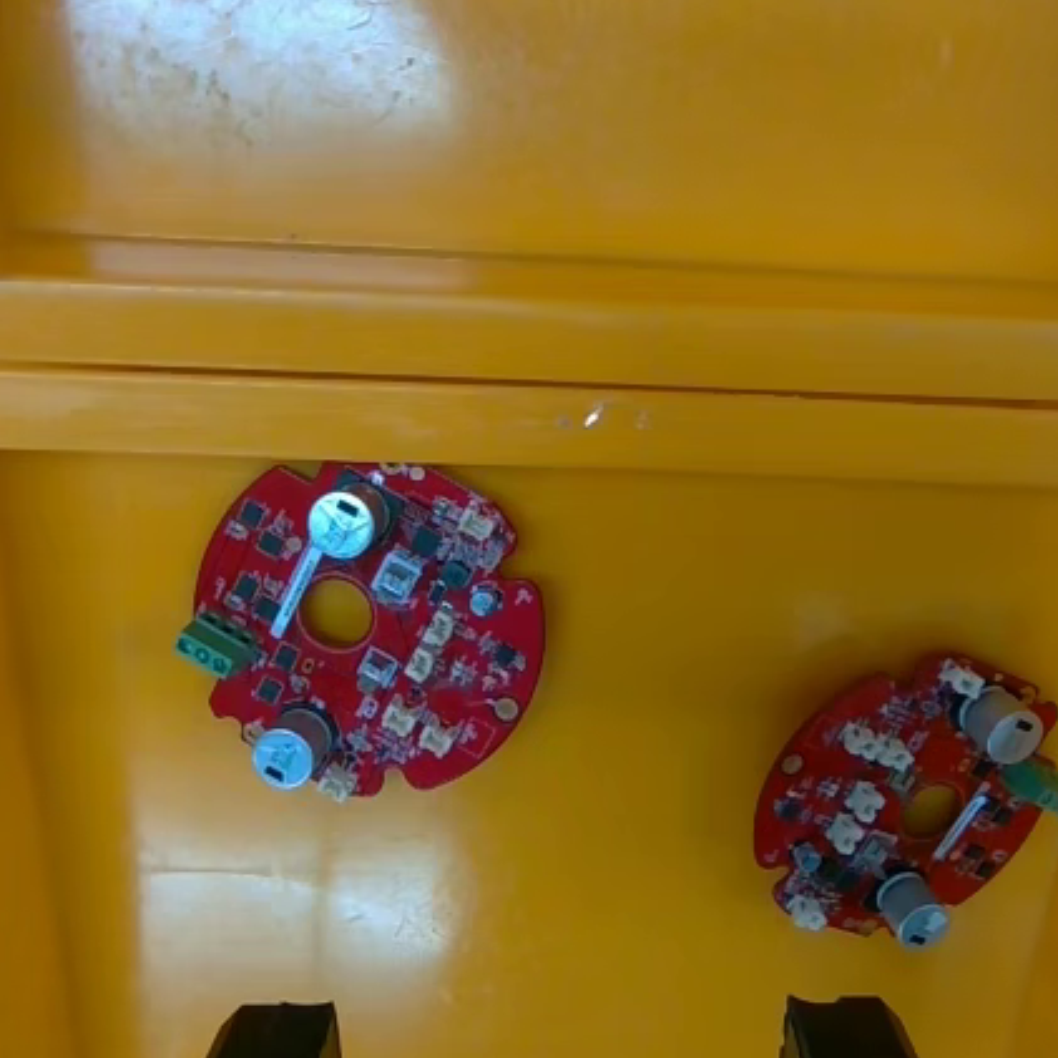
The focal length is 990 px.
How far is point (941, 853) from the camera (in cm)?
28.8
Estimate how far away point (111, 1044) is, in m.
0.308
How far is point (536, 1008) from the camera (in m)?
0.308
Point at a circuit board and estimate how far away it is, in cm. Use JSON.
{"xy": [448, 659], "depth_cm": 25.3}
